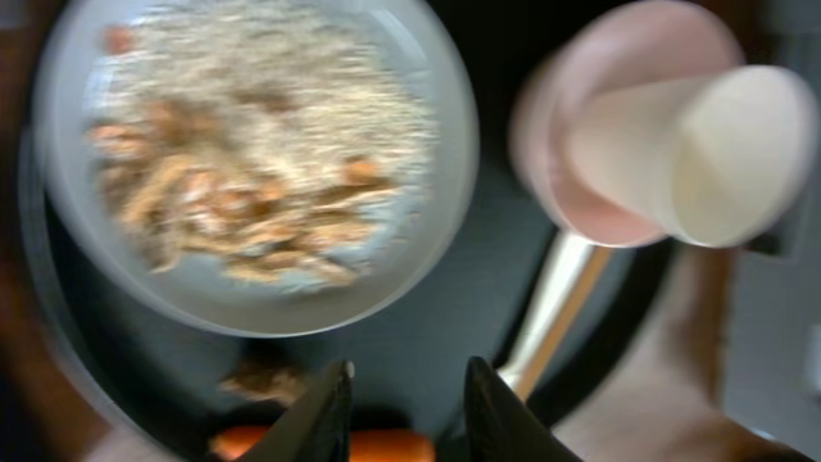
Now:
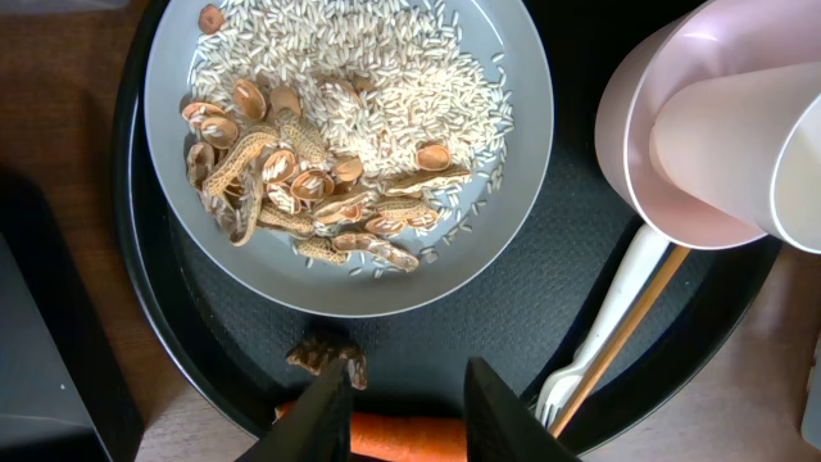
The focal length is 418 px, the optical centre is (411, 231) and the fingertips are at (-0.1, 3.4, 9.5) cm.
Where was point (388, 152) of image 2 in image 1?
[315, 169]
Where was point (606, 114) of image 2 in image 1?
[524, 124]
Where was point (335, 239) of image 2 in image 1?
[265, 258]
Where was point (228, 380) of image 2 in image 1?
[160, 412]
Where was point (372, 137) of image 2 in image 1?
[299, 155]
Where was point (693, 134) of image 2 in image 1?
[600, 138]
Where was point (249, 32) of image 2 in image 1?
[163, 53]
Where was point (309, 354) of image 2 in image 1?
[248, 377]
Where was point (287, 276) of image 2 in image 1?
[217, 299]
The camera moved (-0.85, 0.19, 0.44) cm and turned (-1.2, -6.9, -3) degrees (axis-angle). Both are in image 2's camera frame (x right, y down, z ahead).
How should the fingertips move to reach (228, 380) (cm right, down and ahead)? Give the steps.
Match in image 1: (160, 412)
Lens distortion: small, but the shift is too small to rely on once the turn is undone
Depth by eye ≈ 23.5 cm
Right of the camera ≈ -10.4 cm
Down from the camera ≈ 8.5 cm
From the fingertips = (right, down, depth) - fingertips = (-10.4, 8.5, 23.5) - (-0.1, 3.4, 9.5) = (-10.3, 5.1, 14.0) cm
If I closed now, would that point be between the fingertips? no
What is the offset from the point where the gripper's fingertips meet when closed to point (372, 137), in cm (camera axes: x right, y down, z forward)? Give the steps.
Match in image 1: (299, 155)
Lens distortion: small
Without the rotation = (299, 155) rotated by (1.2, 6.9, 3) degrees = (355, 143)
Disparity in x = 355 - 372 = -17 px
Pixels from centre = 355 - 411 = -56 px
Depth = (focal length · move right - pixels from centre · move ahead) / disparity = (418 · (-0.85) - (-56) · 0.44) / (-17) = (-355.3 - (-24.64)) / (-17) = -330.66 / (-17) = 19.5 cm
Right of the camera = (x - centre x) · depth / focal length = (372 - 411) · 19.5 / 418 = -1.8 cm
Down from the camera = (y - centre y) · depth / focal length = (137 - 231) · 19.5 / 418 = -4.4 cm
From the fingertips = (right, down, depth) - fingertips = (-1.8, -4.4, 19.5) - (-0.1, 3.4, 9.5) = (-1.7, -7.8, 10.0) cm
If I closed now, would that point be between the fingertips? no
